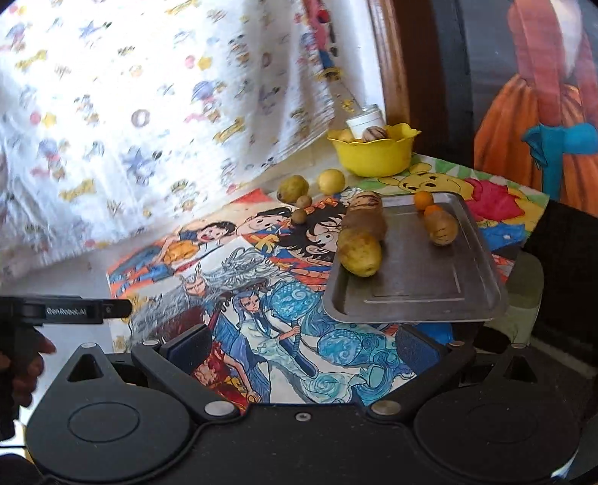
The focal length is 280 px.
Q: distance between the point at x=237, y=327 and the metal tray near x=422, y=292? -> 0.21 m
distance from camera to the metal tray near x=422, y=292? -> 0.29 m
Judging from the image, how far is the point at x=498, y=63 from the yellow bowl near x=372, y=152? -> 0.51 m
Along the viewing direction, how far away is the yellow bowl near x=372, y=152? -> 0.55 m
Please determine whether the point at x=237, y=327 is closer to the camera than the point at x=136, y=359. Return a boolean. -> false
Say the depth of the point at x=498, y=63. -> 0.52 m
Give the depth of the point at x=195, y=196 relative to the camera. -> 0.52 m
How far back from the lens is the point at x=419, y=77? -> 0.63 m
